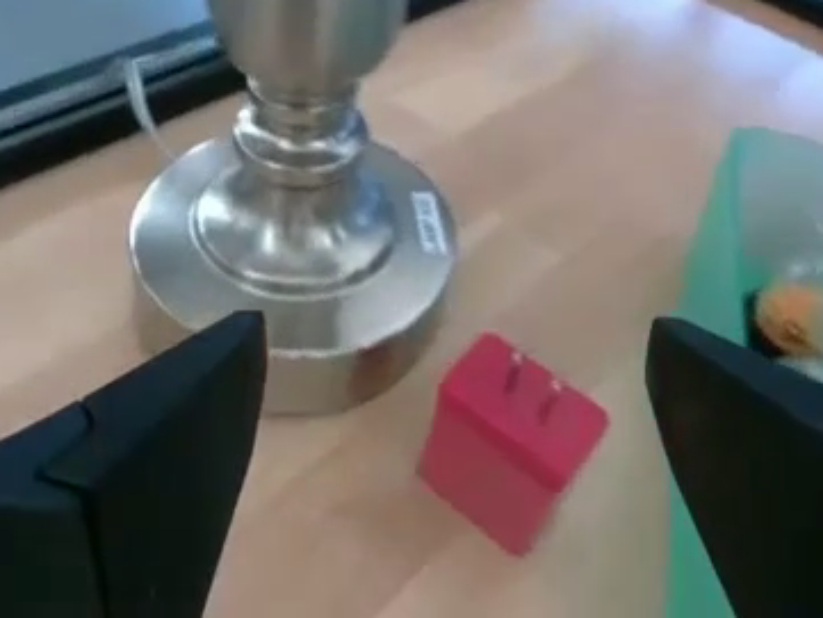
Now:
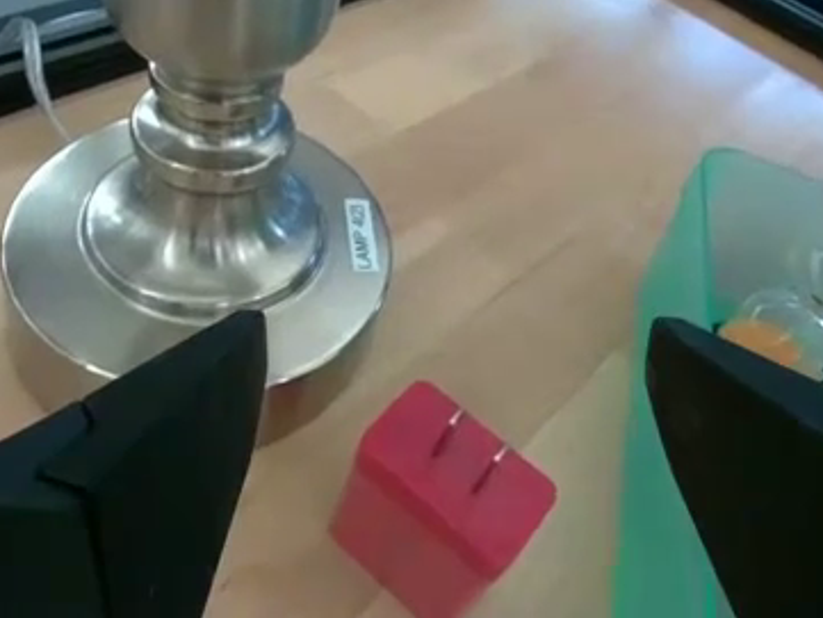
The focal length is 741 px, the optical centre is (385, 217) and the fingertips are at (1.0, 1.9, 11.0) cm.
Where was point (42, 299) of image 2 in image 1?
[166, 283]
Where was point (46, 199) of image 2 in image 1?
[164, 201]
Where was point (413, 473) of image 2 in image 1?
[489, 407]
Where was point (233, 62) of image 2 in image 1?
[318, 75]
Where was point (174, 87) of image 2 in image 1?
[270, 100]
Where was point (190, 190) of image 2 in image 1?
[284, 185]
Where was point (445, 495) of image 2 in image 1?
[517, 424]
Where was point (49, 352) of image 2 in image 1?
[176, 326]
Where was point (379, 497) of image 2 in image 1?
[462, 429]
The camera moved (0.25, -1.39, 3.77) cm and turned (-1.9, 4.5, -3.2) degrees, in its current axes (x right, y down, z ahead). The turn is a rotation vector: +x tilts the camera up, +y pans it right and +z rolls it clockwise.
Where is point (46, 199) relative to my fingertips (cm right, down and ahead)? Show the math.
Match in image 1: (164, 201)
Lens distortion: small
Corrected for the turn = (164, 201) rotated by (1.9, -4.5, 3.2) degrees = (101, 161)
Shift in x = 101 - 46 = 55 px
Pixels from centre = 101 - 385 = -284 px
Depth = (focal length * move right - pixels from centre * move ahead) / shift = (741 * 0.25 - (-284) * 3.77) / 55 = (185.25 - (-1070.68)) / 55 = 1255.93 / 55 = 22.8 cm
Right of the camera = (x - centre x) * depth / focal length = (46 - 385) * 22.8 / 741 = -10.4 cm
Down from the camera = (y - centre y) * depth / focal length = (199 - 217) * 22.8 / 741 = -0.6 cm
Offset = (right, down, depth) - fingertips = (-10.4, -0.6, 22.8) - (1.0, 1.9, 11.0) = (-11.4, -2.5, 11.8) cm
Is that point where the fingertips would close? no
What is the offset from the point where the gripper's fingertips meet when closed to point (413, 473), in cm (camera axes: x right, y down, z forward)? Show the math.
Match in image 1: (489, 407)
Lens distortion: small
Corrected for the turn = (489, 407) rotated by (1.9, -4.5, 3.2) degrees = (420, 384)
Shift in y = 384 - 473 = -89 px
Pixels from centre = 384 - 217 = 167 px
Depth = (focal length * move down - pixels from centre * move ahead) / shift = (741 * (-1.39) - 167 * 3.77) / (-89) = (-1029.99 - 629.59) / (-89) = -1659.58 / (-89) = 18.6 cm
Right of the camera = (x - centre x) * depth / focal length = (413 - 385) * 18.6 / 741 = 0.7 cm
Down from the camera = (y - centre y) * depth / focal length = (473 - 217) * 18.6 / 741 = 6.4 cm
Offset = (right, down, depth) - fingertips = (0.7, 6.4, 18.6) - (1.0, 1.9, 11.0) = (-0.3, 4.5, 7.6) cm
Is that point where the fingertips would close? no
